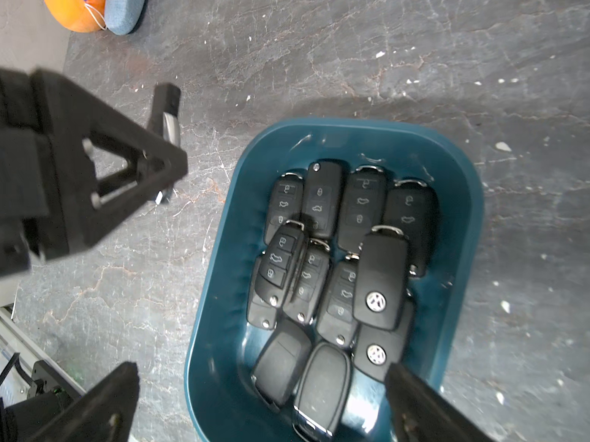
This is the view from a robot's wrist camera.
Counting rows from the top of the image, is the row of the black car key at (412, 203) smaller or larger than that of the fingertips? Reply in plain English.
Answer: The row number is smaller for the black car key at (412, 203).
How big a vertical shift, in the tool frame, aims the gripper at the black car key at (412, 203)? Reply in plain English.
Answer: For the arm to point straight at the black car key at (412, 203), its up/down shift in the gripper's own frame is 1.8 cm up.
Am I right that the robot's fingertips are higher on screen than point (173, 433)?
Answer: Yes.
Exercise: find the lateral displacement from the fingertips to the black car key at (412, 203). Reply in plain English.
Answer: Taken left-right from the claw, the black car key at (412, 203) is located 10.8 cm to the right.
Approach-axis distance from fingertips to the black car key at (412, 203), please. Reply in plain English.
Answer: The gripper's remaining advance to be level with the black car key at (412, 203) is 11.7 cm.
